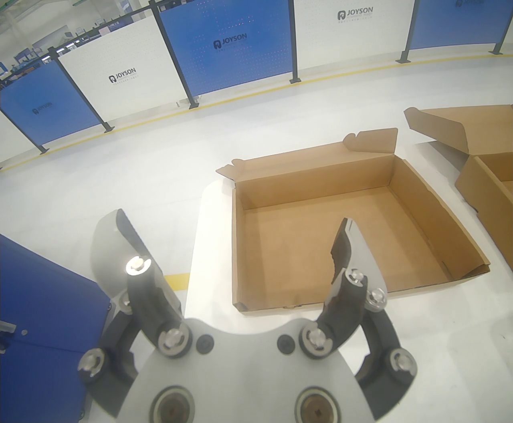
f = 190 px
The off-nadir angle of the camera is 40 deg.
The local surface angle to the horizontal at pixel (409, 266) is 2 deg.
